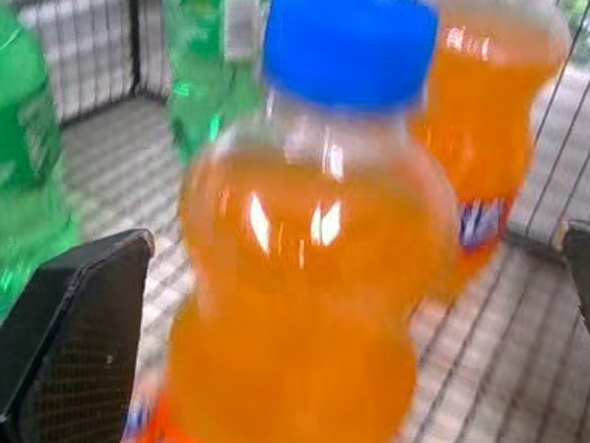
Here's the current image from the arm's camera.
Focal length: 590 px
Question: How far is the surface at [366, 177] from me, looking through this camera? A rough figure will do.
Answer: 10 cm.

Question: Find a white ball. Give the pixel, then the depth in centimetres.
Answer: White ball not found.

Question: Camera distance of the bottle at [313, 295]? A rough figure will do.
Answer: 10 cm.

